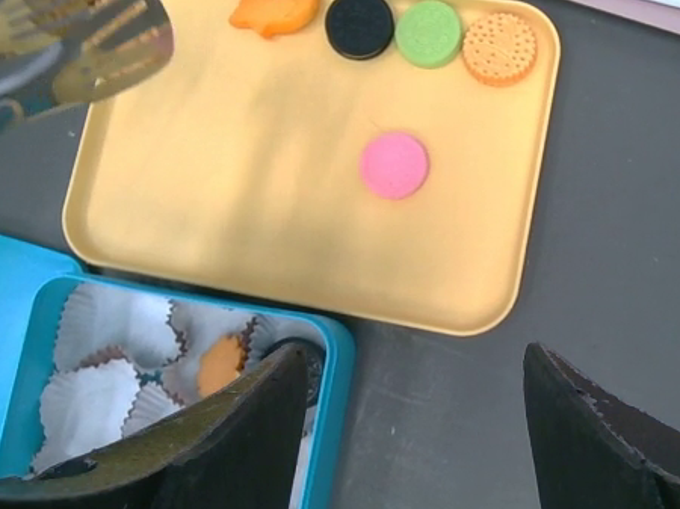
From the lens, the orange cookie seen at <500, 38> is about 39 cm away.
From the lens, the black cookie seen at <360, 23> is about 39 cm away.
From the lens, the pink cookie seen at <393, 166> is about 39 cm away.
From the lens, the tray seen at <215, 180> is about 40 cm away.
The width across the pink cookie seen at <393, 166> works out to 4 cm.
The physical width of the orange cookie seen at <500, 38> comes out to 5 cm.
